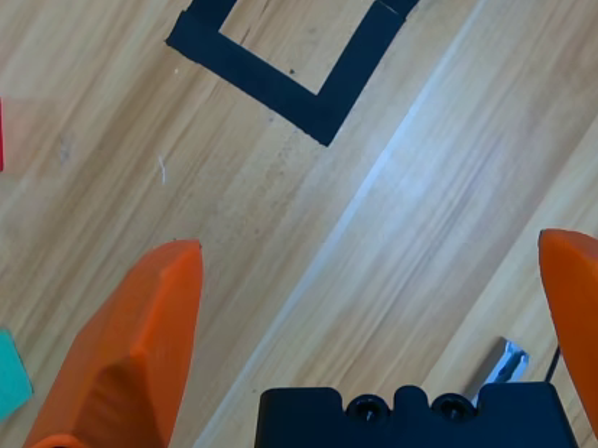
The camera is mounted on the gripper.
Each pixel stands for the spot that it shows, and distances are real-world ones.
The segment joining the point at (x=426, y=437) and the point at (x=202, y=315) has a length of 10in.
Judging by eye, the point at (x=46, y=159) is 12in from the camera.
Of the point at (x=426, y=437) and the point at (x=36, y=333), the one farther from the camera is the point at (x=36, y=333).
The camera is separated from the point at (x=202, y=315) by 13in.
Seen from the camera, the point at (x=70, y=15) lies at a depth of 12in.
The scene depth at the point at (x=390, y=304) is 13in.
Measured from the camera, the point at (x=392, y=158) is 12in away.
